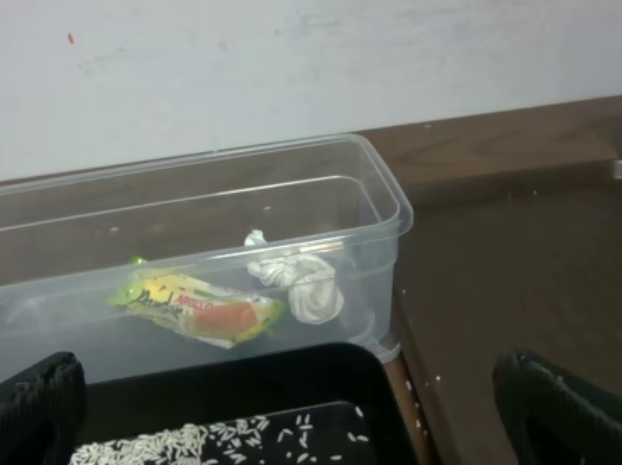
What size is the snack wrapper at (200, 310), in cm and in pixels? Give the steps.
Physical size ≈ 8.9 cm
Edges: (122, 289), (269, 329)
Size in the image = sqrt((269 - 122)^2 + (329 - 289)^2) = 152 px
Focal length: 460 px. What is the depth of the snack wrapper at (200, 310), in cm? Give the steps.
Depth = focal length * physical size / size in the image = 460 * 8.9 / 152 = 26.9 cm
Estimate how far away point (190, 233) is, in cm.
38.1
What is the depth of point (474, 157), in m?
0.517
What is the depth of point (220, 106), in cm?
59.2
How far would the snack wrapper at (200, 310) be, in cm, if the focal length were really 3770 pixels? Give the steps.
Depth = focal length * physical size / size in the image = 3770 * 8.9 / 152 = 220.7 cm
